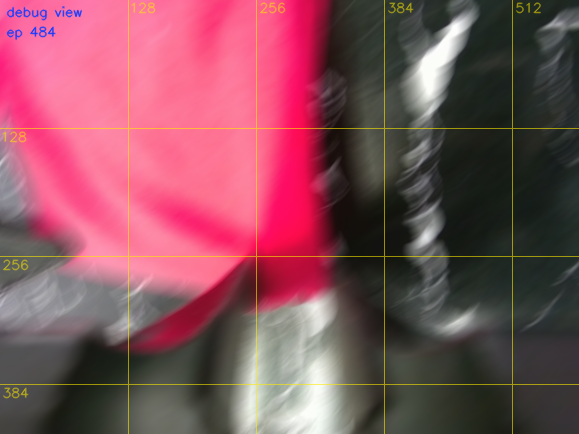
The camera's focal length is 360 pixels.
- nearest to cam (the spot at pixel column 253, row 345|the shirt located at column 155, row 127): The shirt located at column 155, row 127
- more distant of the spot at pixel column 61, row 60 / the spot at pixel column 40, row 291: The spot at pixel column 40, row 291
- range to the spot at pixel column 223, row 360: 8 cm
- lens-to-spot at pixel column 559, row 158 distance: 11 cm
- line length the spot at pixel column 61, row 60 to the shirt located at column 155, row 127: 6 cm
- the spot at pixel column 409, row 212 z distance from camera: 13 cm
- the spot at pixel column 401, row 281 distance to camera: 14 cm
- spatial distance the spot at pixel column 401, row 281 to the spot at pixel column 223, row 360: 8 cm
